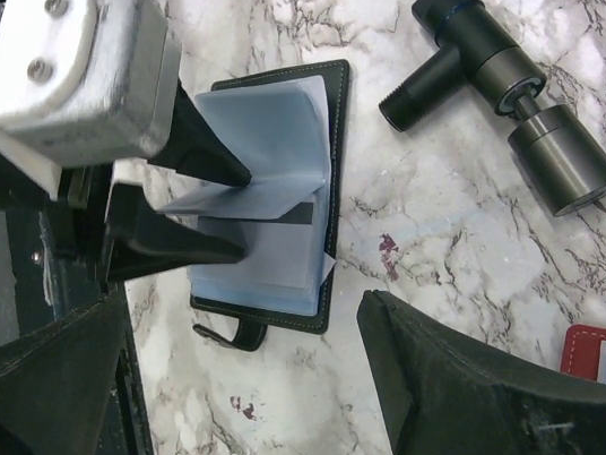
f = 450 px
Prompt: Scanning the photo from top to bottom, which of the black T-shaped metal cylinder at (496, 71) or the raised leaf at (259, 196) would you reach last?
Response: the raised leaf

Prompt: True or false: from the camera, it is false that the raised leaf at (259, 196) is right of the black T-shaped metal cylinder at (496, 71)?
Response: true

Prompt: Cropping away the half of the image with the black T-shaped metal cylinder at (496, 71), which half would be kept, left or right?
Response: left

